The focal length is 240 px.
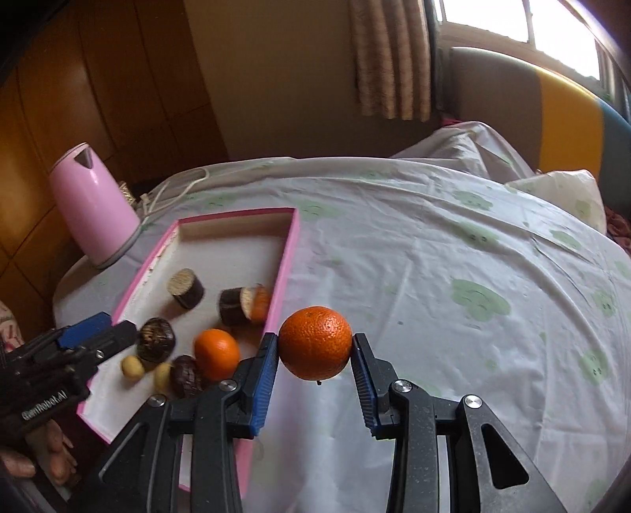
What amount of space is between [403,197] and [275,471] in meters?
0.347

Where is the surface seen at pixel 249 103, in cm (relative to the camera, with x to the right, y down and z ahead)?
(-40.5, -107.9, 120.8)

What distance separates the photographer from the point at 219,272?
0.267 metres

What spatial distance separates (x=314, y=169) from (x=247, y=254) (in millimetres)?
214

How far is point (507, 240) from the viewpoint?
23.4 cm

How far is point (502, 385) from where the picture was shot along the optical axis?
0.137 meters

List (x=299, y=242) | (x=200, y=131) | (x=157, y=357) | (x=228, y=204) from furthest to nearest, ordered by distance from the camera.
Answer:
(x=200, y=131)
(x=228, y=204)
(x=299, y=242)
(x=157, y=357)

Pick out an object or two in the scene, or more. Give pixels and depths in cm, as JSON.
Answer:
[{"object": "shallow pink-edged tray", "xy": [289, 252], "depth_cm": 24.5}, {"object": "pale green-patterned tablecloth", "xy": [453, 276], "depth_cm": 22.0}]

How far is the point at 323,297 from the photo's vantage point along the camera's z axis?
23.0 cm

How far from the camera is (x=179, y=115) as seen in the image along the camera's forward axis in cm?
108.9

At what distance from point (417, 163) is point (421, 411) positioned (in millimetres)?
415

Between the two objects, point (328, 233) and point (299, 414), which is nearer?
point (299, 414)

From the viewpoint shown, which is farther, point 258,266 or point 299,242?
point 299,242

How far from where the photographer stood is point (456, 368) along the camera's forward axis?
0.527 ft

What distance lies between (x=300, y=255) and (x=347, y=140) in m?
1.136

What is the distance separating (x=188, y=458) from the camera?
0.132m

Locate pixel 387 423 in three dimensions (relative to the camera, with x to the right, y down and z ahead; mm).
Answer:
(24, 47, 65)

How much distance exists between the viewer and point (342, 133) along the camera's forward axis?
1.132 metres
